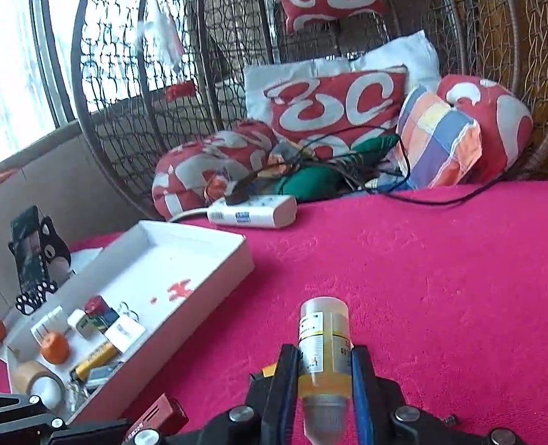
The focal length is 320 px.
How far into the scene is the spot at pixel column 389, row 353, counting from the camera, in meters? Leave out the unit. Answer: 0.200
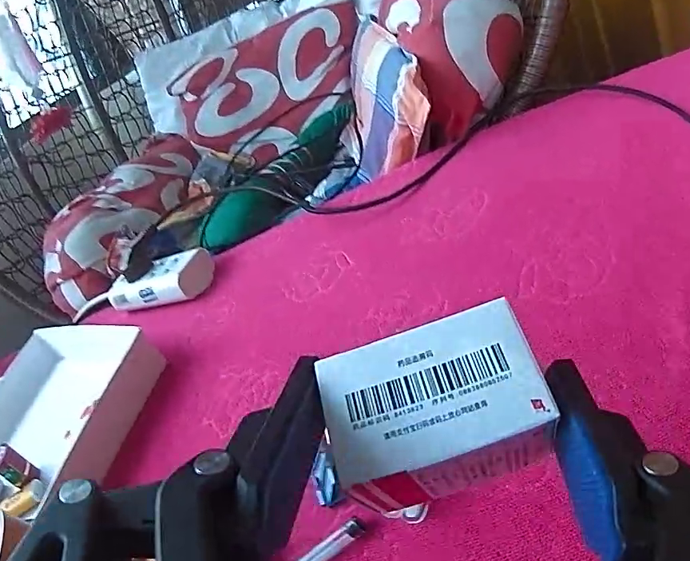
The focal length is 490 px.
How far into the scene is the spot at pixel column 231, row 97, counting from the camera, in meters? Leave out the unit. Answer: 0.810
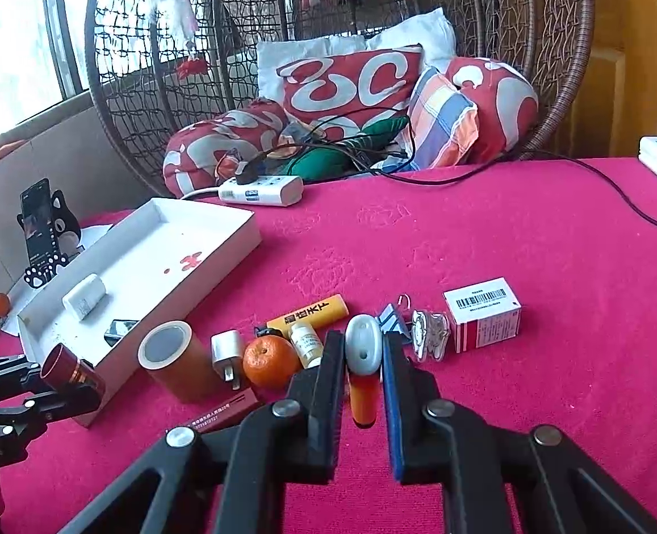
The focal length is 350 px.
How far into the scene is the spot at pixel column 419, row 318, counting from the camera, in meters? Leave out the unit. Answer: 0.241
